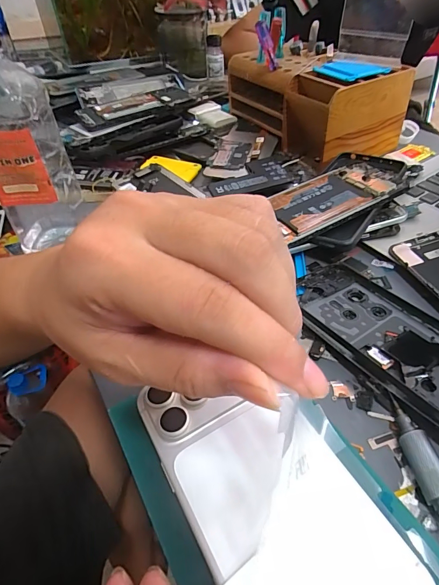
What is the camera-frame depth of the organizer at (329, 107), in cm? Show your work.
Opposite edges: (228, 96), (404, 120)
Physical size across the view: about 24.2 cm
Size in the image = sqrt((404 - 228)^2 + (120 - 96)^2) = 178 px
Focal length: about 380 px
Distance = focal length * physical size / size in the image = 380 * 24.2 / 178 = 51.7 cm
